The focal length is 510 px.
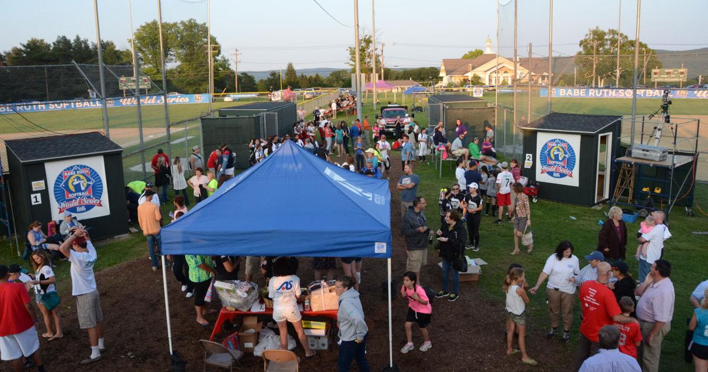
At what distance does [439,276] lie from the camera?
10188 mm

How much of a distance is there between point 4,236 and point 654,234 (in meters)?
14.4

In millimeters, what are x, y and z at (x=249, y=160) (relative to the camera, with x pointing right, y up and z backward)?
(-4375, 1072, -21391)

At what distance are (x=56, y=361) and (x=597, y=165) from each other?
1351cm

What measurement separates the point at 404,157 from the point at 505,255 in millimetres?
7826

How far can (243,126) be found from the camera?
70.0ft

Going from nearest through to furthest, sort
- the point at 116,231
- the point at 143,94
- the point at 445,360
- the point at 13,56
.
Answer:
the point at 445,360, the point at 116,231, the point at 13,56, the point at 143,94

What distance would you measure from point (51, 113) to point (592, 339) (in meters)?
16.1

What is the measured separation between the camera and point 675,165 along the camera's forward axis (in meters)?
13.1

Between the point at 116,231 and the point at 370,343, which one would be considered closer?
the point at 370,343

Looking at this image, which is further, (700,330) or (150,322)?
(150,322)

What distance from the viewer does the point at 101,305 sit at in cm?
926

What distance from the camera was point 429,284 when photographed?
9.74m

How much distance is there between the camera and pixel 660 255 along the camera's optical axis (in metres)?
8.41

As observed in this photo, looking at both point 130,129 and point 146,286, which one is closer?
point 146,286

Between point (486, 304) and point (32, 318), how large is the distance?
6.78 metres

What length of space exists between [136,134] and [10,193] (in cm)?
1677

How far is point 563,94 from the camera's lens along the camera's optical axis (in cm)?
3591

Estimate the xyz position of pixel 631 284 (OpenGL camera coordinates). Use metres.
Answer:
(3.56, -1.27, -6.59)

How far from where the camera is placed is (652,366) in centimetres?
630

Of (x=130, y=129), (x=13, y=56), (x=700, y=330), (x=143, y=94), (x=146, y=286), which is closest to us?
(x=700, y=330)

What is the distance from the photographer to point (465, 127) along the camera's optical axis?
852 inches

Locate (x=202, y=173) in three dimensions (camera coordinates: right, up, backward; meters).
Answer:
(-3.89, 0.31, -13.11)
